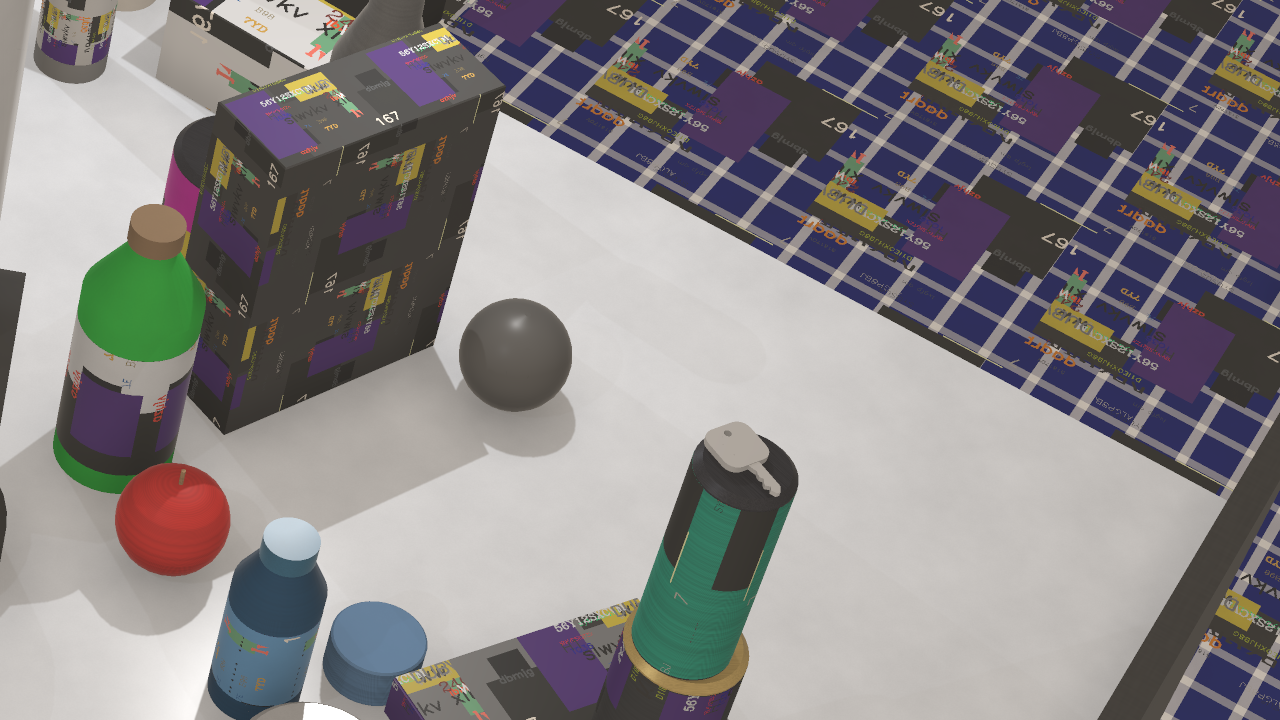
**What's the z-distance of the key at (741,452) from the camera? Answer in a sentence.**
Along the camera's viewing axis, the key at (741,452) is 5.8 feet out.

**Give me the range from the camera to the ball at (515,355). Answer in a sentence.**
From the lens, the ball at (515,355) is about 6.9 feet away.

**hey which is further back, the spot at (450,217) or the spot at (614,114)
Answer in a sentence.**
As for the spot at (450,217) and the spot at (614,114), the farther away is the spot at (614,114).

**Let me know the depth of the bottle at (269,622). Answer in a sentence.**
The distance between the camera and the bottle at (269,622) comes out to 6.2 feet.

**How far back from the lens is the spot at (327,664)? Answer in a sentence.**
The distance between the lens and the spot at (327,664) is 6.5 feet.

